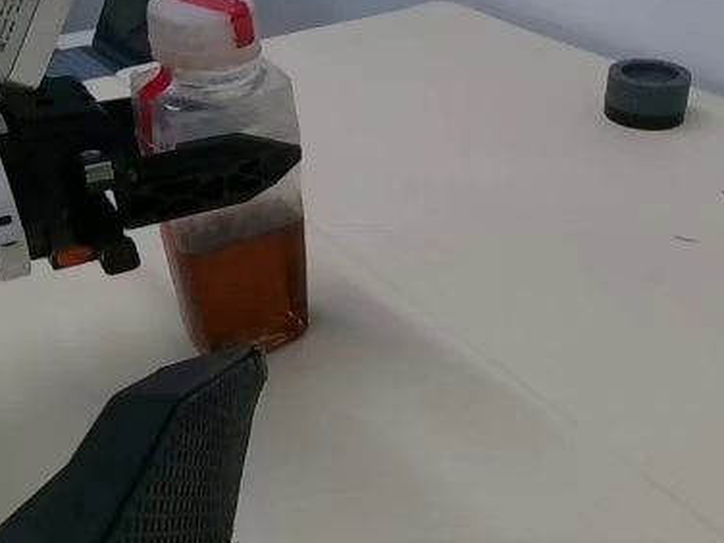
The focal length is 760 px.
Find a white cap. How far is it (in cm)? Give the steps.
Location: (205, 27)
Edge pixels: (149, 27), (255, 27)
Apparent span = 255 - 149 = 106 px
Real span: about 3.7 cm
Depth = focal length * real span / apparent span = 760 * 3.7 / 106 = 26.5 cm
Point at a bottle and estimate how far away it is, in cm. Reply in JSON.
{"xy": [233, 257], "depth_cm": 31.4}
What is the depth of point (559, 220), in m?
0.46
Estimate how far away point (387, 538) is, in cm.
27.1
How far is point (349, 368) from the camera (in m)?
0.34
